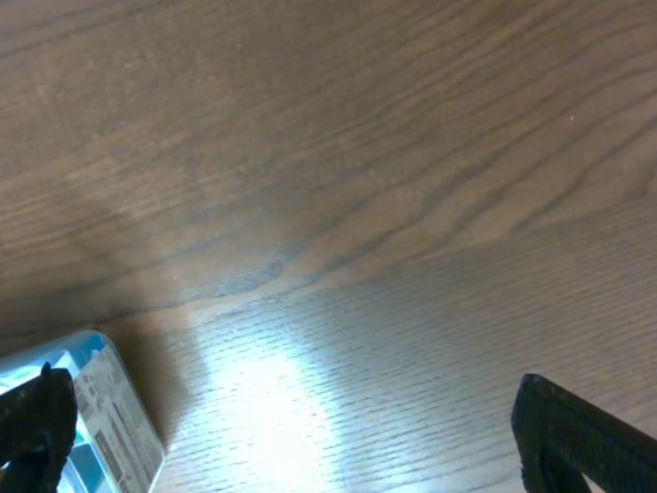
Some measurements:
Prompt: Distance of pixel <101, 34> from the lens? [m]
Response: Approximately 0.246 meters

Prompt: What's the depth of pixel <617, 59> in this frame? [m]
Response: Approximately 0.256 meters

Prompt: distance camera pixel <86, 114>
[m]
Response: Approximately 0.255 meters

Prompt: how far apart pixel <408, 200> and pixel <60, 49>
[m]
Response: Approximately 0.224 meters

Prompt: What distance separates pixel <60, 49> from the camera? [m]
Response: Approximately 0.247 meters

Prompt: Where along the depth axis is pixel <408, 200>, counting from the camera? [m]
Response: Approximately 0.269 meters

